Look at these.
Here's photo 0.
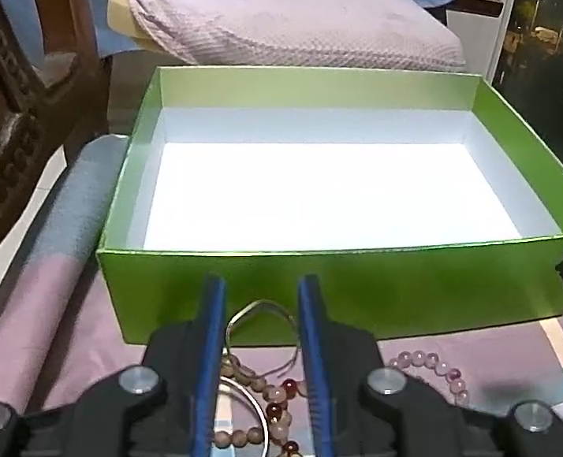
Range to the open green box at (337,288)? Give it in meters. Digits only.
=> 0.229
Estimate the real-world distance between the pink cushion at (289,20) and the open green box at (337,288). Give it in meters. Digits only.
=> 0.309
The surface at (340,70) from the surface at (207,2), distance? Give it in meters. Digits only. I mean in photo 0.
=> 0.191
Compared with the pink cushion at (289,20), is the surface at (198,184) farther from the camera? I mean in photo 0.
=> Nope.
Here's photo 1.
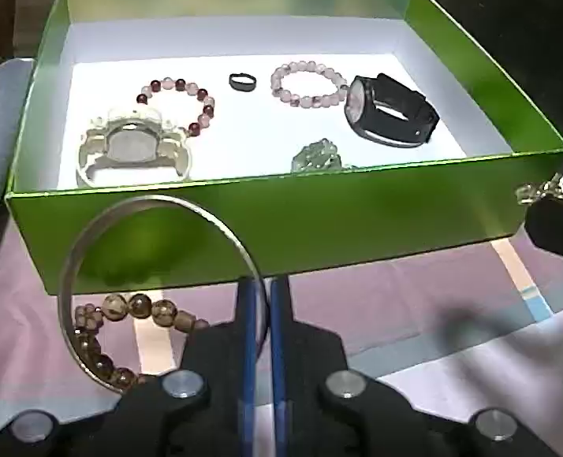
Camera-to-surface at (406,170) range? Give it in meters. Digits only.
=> 0.201
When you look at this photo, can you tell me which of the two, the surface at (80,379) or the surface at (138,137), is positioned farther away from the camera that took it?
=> surface at (138,137)
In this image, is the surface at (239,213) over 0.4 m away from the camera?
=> Nope.
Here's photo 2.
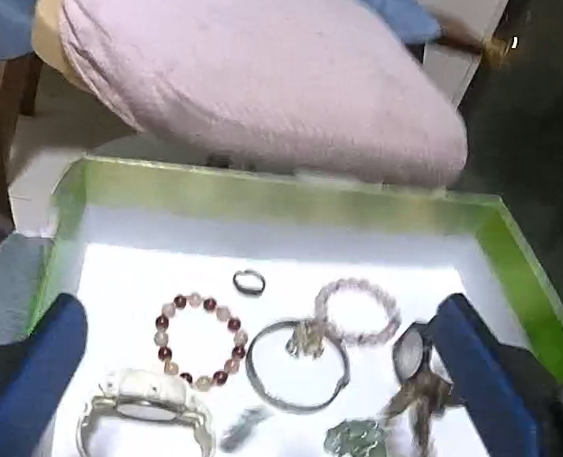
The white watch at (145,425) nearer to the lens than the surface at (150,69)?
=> Yep.
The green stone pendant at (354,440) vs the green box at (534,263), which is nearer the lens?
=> green stone pendant
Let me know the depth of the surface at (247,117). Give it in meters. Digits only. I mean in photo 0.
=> 0.384
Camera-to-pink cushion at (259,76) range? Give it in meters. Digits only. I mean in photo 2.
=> 0.348
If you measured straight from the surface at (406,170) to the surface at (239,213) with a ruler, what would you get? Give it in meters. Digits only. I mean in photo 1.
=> 0.073
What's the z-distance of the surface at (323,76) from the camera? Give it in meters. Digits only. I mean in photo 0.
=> 0.365
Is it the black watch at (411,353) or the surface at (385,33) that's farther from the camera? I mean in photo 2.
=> surface at (385,33)
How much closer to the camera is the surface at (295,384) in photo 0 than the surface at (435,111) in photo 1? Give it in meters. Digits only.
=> 0.086
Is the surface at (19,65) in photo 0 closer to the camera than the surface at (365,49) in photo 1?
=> Yep.
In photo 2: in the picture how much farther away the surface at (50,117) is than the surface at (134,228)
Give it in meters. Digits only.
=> 0.714
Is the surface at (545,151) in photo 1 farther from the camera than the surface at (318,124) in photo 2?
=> Nope.
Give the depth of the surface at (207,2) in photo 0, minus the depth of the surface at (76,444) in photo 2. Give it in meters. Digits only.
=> 0.256
